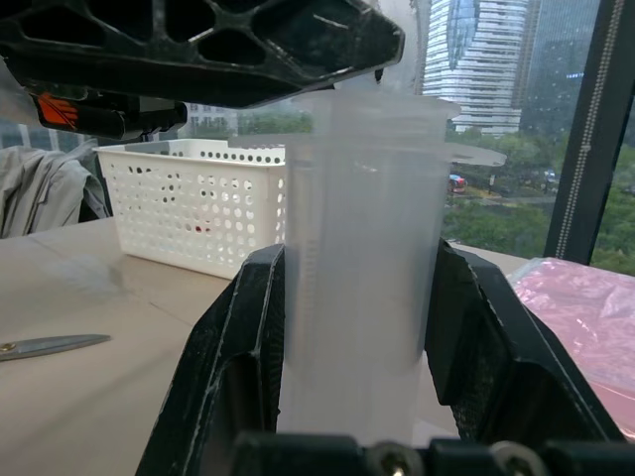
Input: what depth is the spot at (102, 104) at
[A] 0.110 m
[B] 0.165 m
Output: [A]
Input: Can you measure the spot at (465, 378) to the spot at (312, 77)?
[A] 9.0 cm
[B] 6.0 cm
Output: [B]
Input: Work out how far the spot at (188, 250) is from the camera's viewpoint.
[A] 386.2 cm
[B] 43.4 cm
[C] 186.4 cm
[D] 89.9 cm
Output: [B]
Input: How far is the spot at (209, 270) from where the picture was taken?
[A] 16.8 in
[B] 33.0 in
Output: [A]
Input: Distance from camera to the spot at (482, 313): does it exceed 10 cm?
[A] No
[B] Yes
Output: [A]
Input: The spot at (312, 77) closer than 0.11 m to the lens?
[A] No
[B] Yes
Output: [B]
